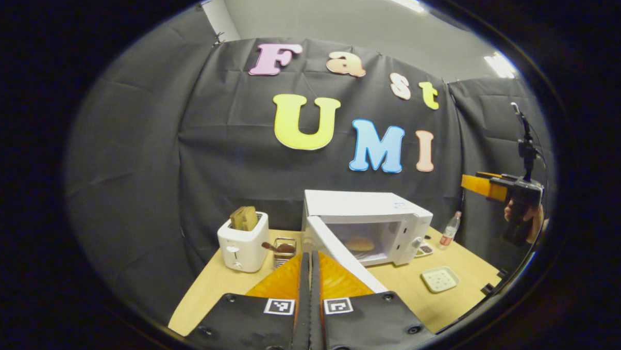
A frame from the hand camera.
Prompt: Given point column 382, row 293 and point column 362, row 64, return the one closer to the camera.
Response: point column 382, row 293

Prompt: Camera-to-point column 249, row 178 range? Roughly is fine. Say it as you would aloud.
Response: seventy-four centimetres

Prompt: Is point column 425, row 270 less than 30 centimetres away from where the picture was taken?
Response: no

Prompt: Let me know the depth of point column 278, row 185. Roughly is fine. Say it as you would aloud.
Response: seventy-seven centimetres

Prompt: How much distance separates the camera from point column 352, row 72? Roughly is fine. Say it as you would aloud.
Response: eighty-two centimetres

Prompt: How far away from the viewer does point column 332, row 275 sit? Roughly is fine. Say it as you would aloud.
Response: ten centimetres

